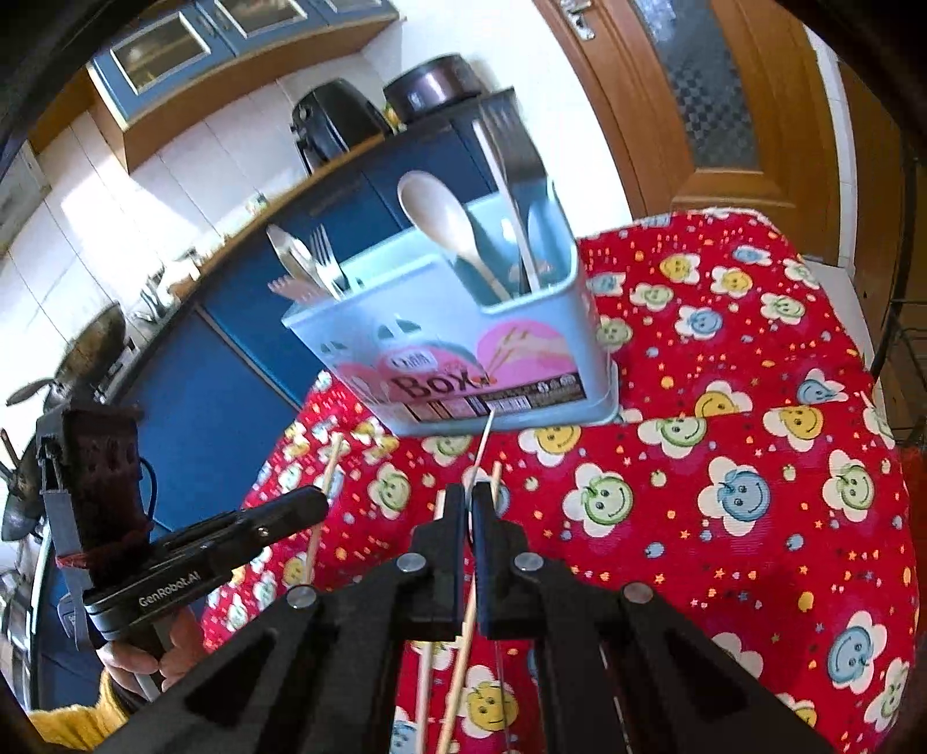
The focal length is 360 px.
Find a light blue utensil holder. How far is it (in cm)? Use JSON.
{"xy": [423, 339], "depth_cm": 18.6}
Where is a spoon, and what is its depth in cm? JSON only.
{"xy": [426, 200], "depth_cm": 17.8}
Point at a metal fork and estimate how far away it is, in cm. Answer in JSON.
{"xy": [329, 271], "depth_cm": 24.4}
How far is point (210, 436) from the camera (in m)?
0.55
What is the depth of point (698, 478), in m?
0.15
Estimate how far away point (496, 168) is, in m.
0.15
